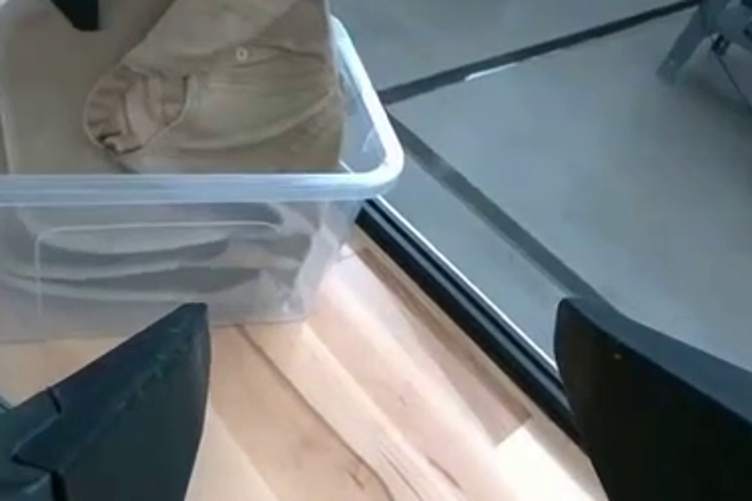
Estimate how far the tan cap at column 223, row 59 sits to the left or right of the gripper tips.
Roughly 7.7 centimeters left.
Along the approach direction, how far must the gripper still advance to reach the tan cap at column 223, row 59?
Estimated 30.5 centimeters.
